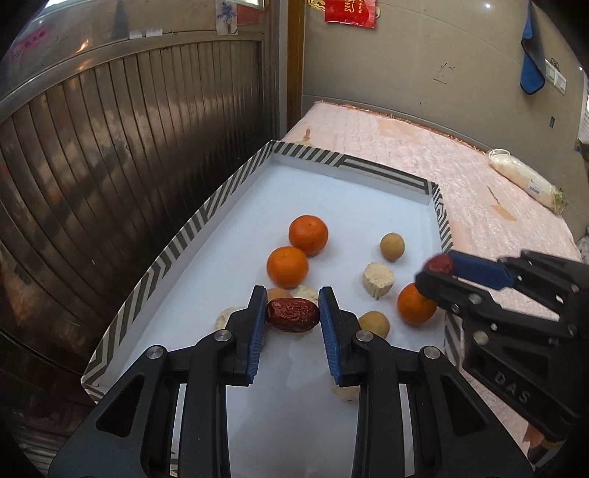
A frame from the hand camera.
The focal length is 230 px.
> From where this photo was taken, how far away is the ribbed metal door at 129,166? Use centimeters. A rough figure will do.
23 cm
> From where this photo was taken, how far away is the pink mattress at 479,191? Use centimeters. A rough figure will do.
31 cm
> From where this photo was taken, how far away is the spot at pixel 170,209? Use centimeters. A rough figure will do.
34 cm
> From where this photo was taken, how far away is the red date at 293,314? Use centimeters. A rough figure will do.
11 cm
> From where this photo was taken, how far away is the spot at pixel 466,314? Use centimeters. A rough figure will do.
8 cm
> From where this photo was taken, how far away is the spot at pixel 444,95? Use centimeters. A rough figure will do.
51 cm
